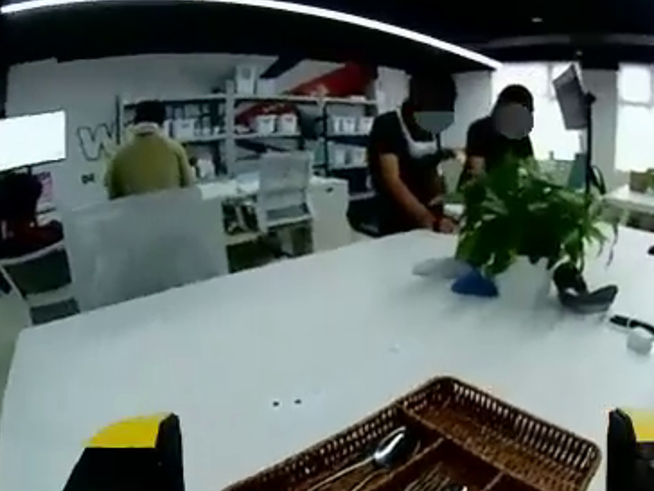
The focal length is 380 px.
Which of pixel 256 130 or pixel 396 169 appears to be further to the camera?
pixel 256 130

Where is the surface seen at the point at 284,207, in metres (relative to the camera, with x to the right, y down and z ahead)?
(-0.315, -0.278, 2.811)

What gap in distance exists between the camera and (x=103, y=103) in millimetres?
4178

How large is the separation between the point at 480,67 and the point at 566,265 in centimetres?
602.4

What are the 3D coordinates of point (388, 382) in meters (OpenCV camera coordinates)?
(0.093, 0.212, 0.560)

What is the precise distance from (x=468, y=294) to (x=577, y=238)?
307 mm

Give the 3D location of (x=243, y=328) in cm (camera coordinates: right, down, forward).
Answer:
(-17.4, 16.6, 75.6)

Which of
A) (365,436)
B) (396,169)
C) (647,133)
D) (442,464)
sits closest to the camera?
(442,464)

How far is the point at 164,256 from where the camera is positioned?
1.012 m

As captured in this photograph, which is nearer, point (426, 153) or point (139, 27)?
point (426, 153)

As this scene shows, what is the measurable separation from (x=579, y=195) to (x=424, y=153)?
1.005 meters

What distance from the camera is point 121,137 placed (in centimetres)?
435.0

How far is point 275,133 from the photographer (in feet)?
17.264

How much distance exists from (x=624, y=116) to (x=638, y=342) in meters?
5.021

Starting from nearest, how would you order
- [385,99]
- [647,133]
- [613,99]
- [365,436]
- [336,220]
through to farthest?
[365,436] → [336,220] → [647,133] → [613,99] → [385,99]

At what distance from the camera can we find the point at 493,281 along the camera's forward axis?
846mm

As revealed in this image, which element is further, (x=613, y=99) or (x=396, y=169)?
(x=613, y=99)

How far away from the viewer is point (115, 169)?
1.963 metres

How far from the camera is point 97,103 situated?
13.584ft

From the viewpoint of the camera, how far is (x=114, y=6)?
3405mm

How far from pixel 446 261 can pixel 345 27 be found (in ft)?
16.615

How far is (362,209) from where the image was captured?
1.935 metres

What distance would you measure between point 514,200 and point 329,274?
0.536m
